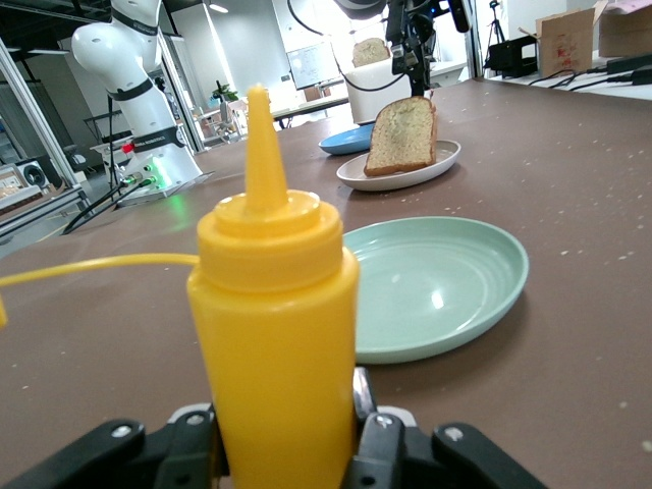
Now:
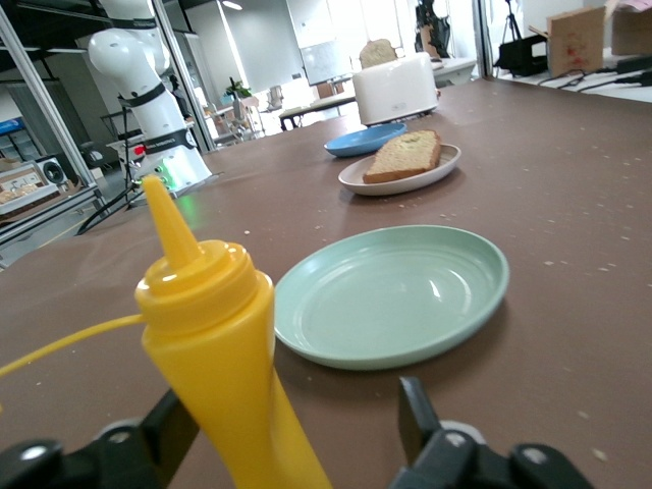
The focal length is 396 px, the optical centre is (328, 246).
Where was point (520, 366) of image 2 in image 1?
[547, 356]
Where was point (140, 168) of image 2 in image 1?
[126, 169]
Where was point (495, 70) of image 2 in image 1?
[485, 71]
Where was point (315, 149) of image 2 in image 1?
[307, 148]
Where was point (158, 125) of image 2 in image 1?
[146, 124]
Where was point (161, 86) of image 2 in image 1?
[148, 82]
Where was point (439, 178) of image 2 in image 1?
[441, 173]
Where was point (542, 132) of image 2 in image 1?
[540, 128]
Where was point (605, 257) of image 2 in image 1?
[622, 245]
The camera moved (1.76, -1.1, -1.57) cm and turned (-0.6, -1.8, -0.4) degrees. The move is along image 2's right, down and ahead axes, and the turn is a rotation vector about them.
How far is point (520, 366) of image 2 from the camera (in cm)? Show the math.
In image 1: (547, 356)
Lens distortion: small
Corrected for the turn = (547, 356) rotated by (0.6, 1.8, 0.4) degrees = (562, 355)
Shift in x = 562 − 520 = 42 px
Pixels from centre = 562 − 328 = 234 px
Depth = (focal length × move right − pixels from centre × move ahead) ÷ shift = (396 × 1.76 − 234 × (-1.57)) ÷ 42 = (696.96 − (-367.38)) ÷ 42 = 1064.34 ÷ 42 = 25.3 cm
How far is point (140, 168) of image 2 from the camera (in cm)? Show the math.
In image 1: (126, 169)
Lens distortion: small
Corrected for the turn = (126, 169) rotated by (0.6, 1.8, 0.4) degrees = (142, 165)
Shift in y = 165 − 168 = -3 px, too small to triangulate
Depth ≈ 106.5 cm
